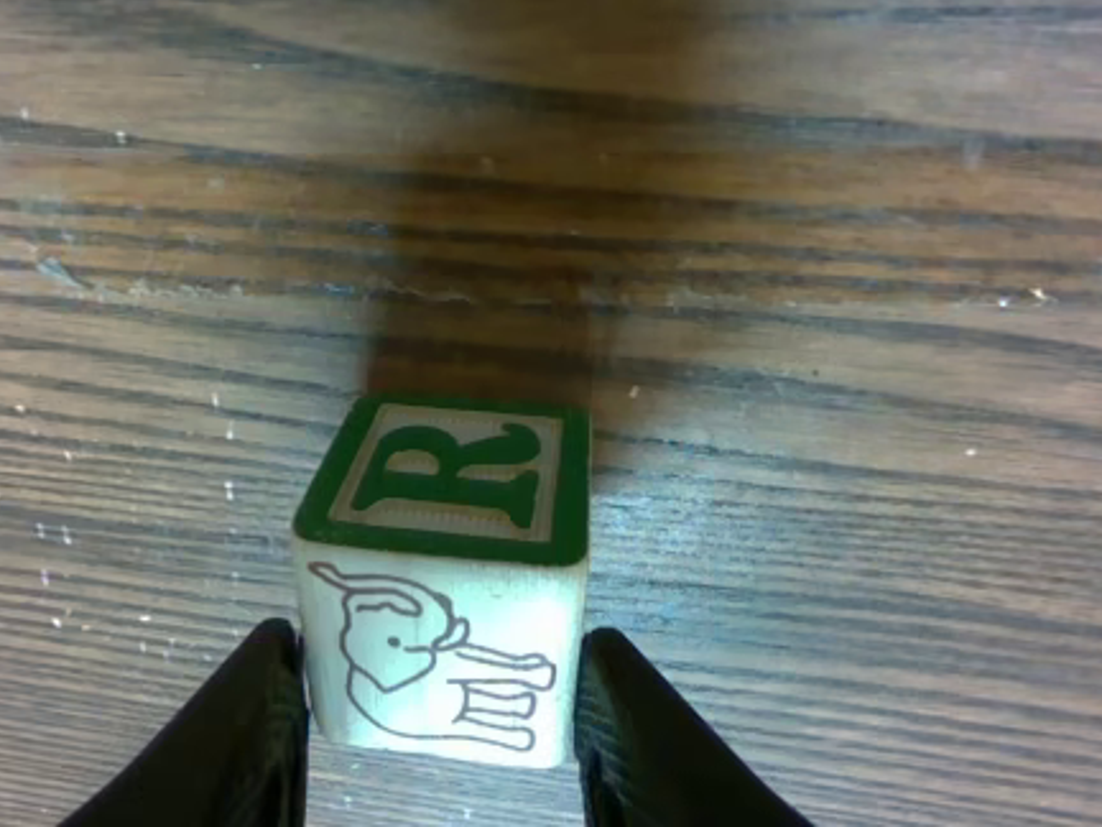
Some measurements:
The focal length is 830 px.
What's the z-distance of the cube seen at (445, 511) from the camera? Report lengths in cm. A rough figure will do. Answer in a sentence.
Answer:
The distance from the camera to the cube seen at (445, 511) is 9 centimetres.
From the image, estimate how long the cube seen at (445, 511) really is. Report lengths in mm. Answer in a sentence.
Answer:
Lengthwise, the cube seen at (445, 511) comes in at around 40 millimetres.
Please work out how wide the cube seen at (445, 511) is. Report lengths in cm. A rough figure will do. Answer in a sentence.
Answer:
The cube seen at (445, 511) measures 3 centimetres across.
